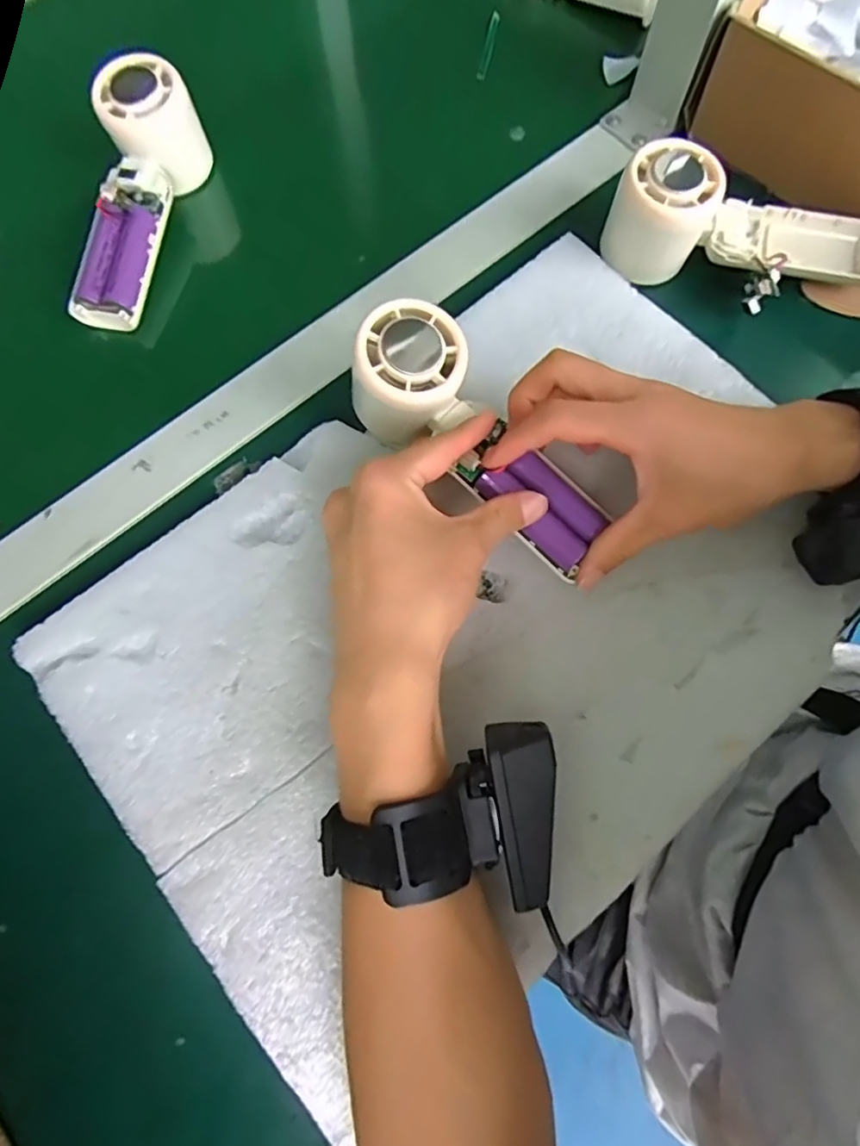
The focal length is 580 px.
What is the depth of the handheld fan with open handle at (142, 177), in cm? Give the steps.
Opposite edges: (158, 54), (128, 332)
Real size ~ 18.1 cm
Size in the image = sqrt((158 - 128)**2 + (332 - 54)**2) = 280 px
Distance from the camera = focal length * real size / size in the image = 580 * 18.1 / 280 = 37.5 cm
